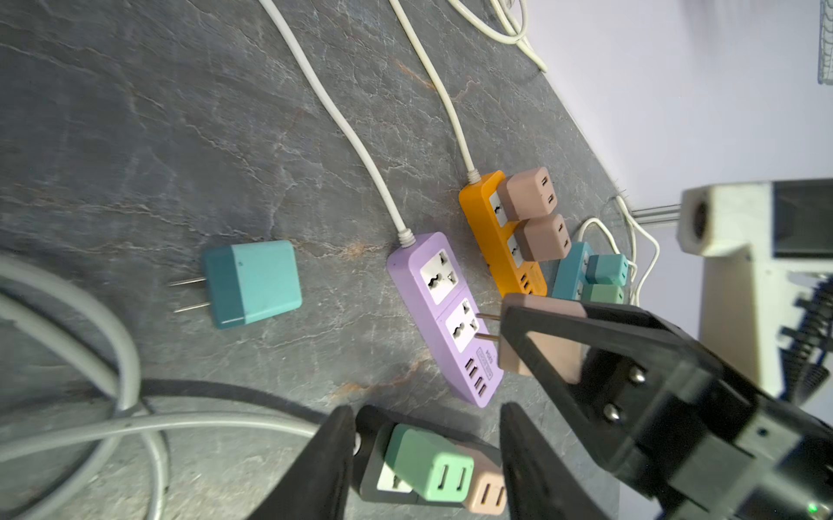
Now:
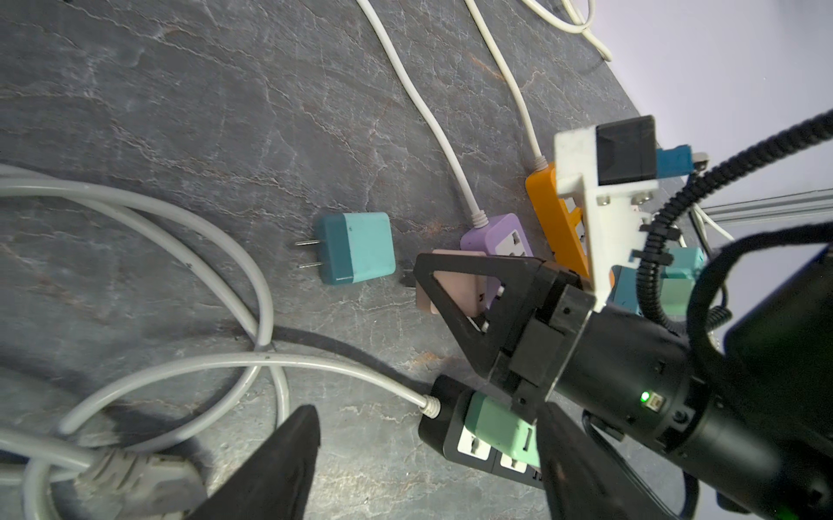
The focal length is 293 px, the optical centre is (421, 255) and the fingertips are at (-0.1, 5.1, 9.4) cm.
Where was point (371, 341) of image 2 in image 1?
[278, 380]
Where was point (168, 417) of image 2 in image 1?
out of view
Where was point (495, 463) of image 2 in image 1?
[418, 496]
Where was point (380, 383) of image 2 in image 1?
[288, 429]
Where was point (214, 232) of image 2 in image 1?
[46, 280]
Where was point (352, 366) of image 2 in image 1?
[250, 416]
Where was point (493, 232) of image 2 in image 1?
[418, 253]
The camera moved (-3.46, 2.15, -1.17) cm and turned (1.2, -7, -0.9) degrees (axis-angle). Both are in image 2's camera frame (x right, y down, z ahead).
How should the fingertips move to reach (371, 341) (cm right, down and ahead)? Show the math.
Same point in image 1: (278, 380)
Lens distortion: small
Corrected for the turn = (278, 380) rotated by (-1.2, 7, 0.9) degrees = (317, 379)
Parallax in x = 317 − 371 = -54 px
Pixels from centre = 317 − 421 = -104 px
Depth = (focal length × move right − pixels from centre × move ahead) / parallax = (293 × (-3.46) − (-104) × (-1.17)) / (-54) = (-1013.78 − 121.68) / (-54) = -1135.46 / (-54) = 21.0 cm
Right of the camera ≈ -3.6 cm
Down from the camera ≈ 5.7 cm
Offset = (right, down, depth) − fingertips = (-3.6, 5.7, 21.0) − (-0.1, 5.1, 9.4) = (-3.5, 0.6, 11.6) cm
Between the fingers? no
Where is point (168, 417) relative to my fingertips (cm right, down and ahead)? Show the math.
Same point in image 1: out of view, so can't triangulate
Depth ≈ 15.1 cm
Right of the camera ≈ -13.1 cm
Down from the camera ≈ 7.8 cm
Offset = (right, down, depth) − fingertips = (-13.1, 7.8, 15.1) − (-0.1, 5.1, 9.4) = (-13.0, 2.7, 5.7) cm
Between the fingers? no
